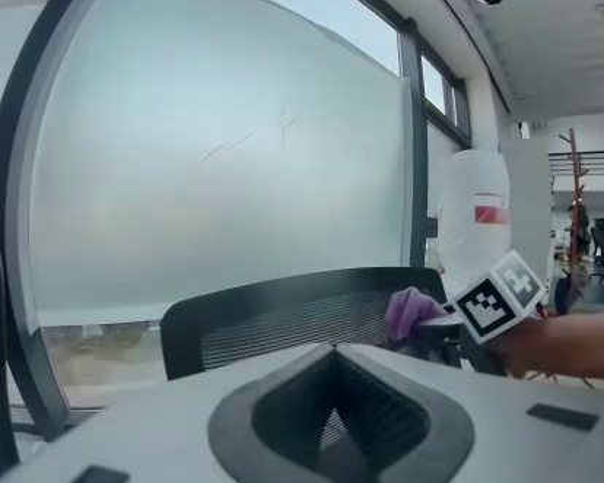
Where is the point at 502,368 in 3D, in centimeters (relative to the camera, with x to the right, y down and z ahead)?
(23.6, 16.0, 18.1)

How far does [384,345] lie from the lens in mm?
330

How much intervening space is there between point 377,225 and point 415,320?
2.742 feet

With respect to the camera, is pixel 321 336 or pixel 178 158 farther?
pixel 178 158

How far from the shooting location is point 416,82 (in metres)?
1.105

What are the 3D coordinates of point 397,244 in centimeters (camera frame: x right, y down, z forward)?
(55.7, 2.0, 120.8)

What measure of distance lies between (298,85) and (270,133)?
267 mm

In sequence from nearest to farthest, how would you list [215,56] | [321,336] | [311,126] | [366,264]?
1. [321,336]
2. [215,56]
3. [311,126]
4. [366,264]

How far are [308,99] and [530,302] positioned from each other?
38.18 inches

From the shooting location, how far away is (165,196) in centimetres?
62.1

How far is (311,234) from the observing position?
89.5 centimetres

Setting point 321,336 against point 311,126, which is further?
point 311,126

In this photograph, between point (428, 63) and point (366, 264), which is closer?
point (366, 264)

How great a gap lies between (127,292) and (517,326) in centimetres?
87.2

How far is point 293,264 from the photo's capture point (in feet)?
2.842

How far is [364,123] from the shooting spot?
39.13 inches

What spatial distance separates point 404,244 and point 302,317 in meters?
1.129

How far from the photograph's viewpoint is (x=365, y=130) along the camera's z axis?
100.1cm

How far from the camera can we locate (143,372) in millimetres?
669

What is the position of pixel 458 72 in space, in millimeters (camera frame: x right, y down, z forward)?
(1506, -1683, 1488)

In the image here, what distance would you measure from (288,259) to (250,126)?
1.675 ft

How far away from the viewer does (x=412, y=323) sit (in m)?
0.318

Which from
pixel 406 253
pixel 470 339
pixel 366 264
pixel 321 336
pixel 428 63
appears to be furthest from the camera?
pixel 428 63
